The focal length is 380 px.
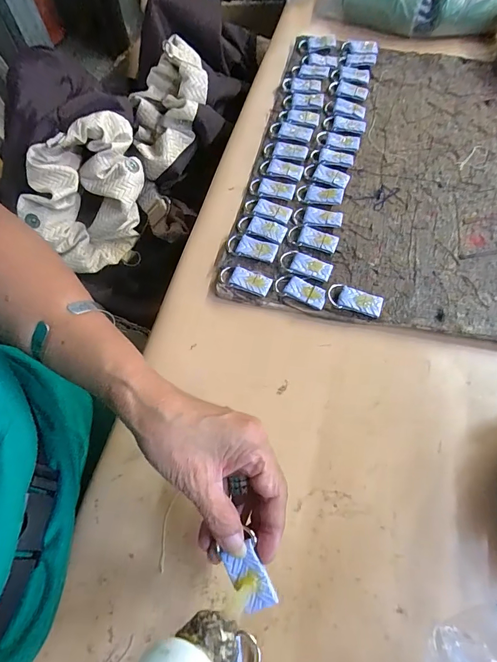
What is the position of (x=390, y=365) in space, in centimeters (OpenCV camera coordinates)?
(11.9, 2.9, 31.4)

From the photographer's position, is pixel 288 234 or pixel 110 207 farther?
pixel 110 207

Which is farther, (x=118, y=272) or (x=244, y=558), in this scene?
(x=118, y=272)

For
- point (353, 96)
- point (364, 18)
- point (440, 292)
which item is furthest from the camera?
point (364, 18)

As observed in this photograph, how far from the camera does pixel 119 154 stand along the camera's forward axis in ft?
1.493

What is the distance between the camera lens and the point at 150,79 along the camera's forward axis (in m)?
0.526

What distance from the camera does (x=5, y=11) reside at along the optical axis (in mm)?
1329

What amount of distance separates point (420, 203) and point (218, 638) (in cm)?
40.0

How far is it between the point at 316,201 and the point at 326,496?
279mm

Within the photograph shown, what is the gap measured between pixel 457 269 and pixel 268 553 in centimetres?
29.3

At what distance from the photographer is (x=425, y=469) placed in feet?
0.922

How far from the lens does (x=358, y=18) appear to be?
0.562 meters

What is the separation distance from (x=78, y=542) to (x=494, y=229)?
453mm

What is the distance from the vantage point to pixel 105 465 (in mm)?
284

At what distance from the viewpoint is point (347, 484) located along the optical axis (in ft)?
0.915

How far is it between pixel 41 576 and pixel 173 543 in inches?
3.23

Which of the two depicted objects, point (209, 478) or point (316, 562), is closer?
point (209, 478)

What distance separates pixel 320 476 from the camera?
281 mm

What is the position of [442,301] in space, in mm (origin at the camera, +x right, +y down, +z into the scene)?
(172, -26, 333)

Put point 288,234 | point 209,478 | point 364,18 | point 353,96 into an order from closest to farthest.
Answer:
point 209,478 → point 288,234 → point 353,96 → point 364,18

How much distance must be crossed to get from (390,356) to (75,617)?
296mm

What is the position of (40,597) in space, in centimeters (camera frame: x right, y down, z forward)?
(-12.8, 16.4, 23.1)

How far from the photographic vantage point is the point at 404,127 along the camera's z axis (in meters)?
0.447
